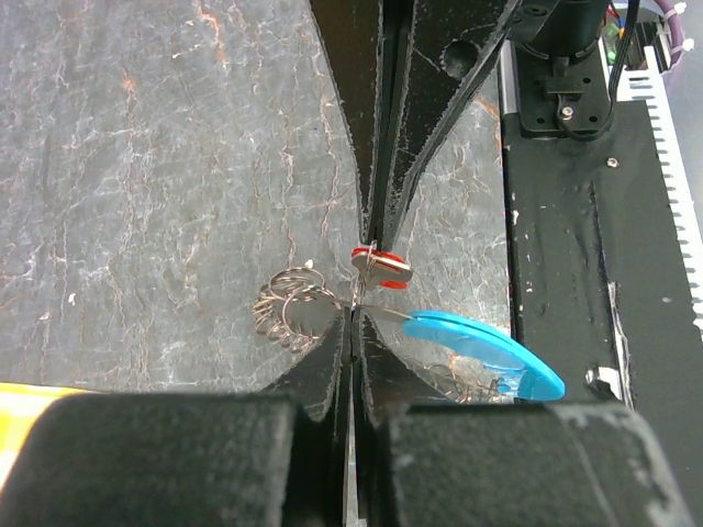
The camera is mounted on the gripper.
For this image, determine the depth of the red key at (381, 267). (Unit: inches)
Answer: 5.9 inches
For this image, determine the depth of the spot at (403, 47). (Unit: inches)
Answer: 3.9 inches
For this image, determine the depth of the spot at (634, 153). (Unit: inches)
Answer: 13.1 inches
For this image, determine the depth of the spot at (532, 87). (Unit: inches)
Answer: 14.2 inches
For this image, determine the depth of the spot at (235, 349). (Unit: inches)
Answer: 12.6 inches
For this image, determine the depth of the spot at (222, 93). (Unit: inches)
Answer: 16.4 inches
